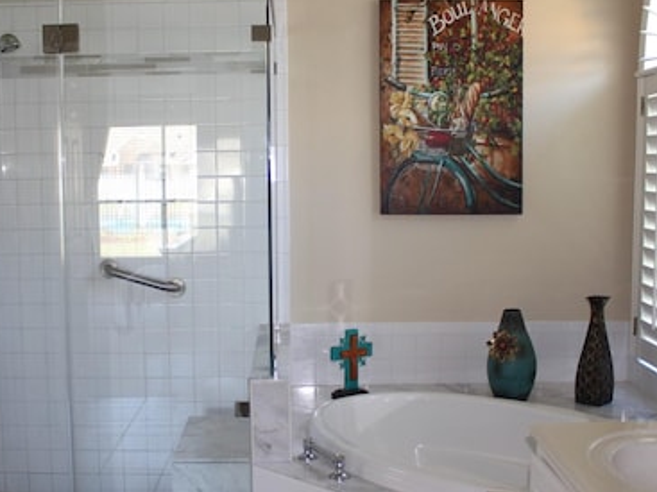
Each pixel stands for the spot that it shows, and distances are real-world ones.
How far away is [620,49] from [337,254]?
145 cm

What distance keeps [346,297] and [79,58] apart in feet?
4.87

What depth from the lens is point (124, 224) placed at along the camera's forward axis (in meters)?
3.71

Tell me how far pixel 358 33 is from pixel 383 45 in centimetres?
12

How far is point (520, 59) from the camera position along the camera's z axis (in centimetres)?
363

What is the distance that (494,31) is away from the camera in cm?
362

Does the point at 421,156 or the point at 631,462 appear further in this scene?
the point at 421,156

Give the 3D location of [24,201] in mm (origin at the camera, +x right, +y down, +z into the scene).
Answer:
(-1286, -188, 3661)

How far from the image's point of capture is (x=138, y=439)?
12.0ft

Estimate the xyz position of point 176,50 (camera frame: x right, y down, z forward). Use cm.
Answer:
(-64, -82, 367)

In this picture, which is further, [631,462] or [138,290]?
[138,290]

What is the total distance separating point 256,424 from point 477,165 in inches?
56.6

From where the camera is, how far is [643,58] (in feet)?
11.8

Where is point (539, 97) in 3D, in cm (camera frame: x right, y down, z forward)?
(88, -62, 366)

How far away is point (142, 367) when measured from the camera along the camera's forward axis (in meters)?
3.75

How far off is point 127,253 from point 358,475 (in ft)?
4.93

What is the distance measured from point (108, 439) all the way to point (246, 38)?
1768 millimetres

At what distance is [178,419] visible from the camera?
370 cm

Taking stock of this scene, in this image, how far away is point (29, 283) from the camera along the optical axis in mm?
3710

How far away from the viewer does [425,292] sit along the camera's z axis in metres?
3.74
